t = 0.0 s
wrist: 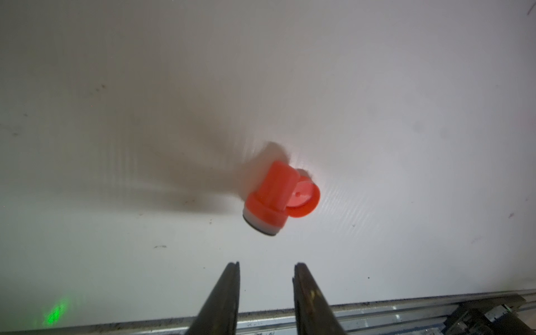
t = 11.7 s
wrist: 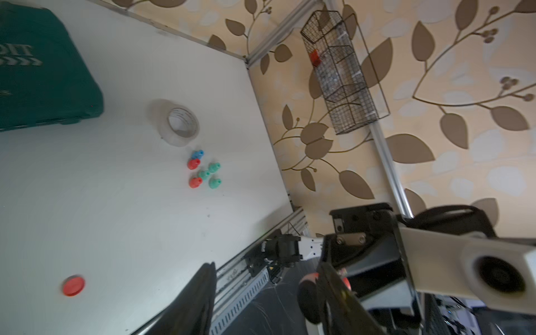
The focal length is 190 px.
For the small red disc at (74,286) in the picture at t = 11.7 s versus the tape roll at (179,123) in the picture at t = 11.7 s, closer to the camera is the small red disc.
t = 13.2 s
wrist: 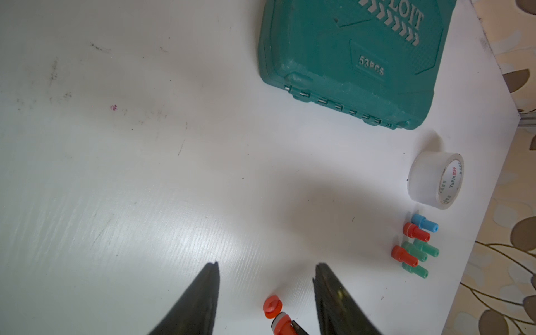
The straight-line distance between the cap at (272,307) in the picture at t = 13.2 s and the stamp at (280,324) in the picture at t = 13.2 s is 3.2 cm.
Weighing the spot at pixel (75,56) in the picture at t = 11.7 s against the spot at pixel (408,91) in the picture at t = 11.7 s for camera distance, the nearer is the spot at pixel (75,56) in the picture at t = 11.7 s.
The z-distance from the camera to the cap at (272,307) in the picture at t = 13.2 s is 25.5 cm.
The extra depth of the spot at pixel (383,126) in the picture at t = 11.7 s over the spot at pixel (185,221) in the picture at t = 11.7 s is 16.8 cm.
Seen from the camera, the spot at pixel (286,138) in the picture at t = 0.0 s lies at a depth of 10.8 cm.
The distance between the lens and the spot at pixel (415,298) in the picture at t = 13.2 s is 45.7 cm.
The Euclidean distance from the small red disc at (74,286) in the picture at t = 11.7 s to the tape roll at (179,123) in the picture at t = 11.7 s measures 38.3 cm.
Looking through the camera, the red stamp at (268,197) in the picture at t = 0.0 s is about 10.4 cm away.
